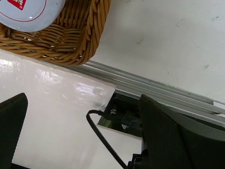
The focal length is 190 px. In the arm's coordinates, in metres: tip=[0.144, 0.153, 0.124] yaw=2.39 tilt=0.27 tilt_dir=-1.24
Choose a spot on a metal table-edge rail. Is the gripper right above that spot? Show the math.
Metal table-edge rail: at (167, 90)
Where the gripper would land: (108, 26)
Offset right in the picture ≈ 0.097 m
Offset up in the picture ≈ -0.096 m
Picture right, in the arm's axes = (cos(yaw), sin(yaw)) = (cos(2.39), sin(2.39)) = (-0.731, 0.683)
Picture up, in the arm's axes = (-sin(yaw), cos(yaw)) = (-0.683, -0.731)
Move = offset right × picture right + offset up × picture up = 0.097 × (-0.731, 0.683) + (-0.096) × (-0.683, -0.731) = (-0.005, 0.136) m
Goal = tip + move = (0.144, 0.153) + (-0.005, 0.136) = (0.139, 0.289) m
Distance to move = √((-0.005)² + 0.136²) = 0.136 m
Lined up (within 0.02 m)? 0.136 ≥ 0.02, so no
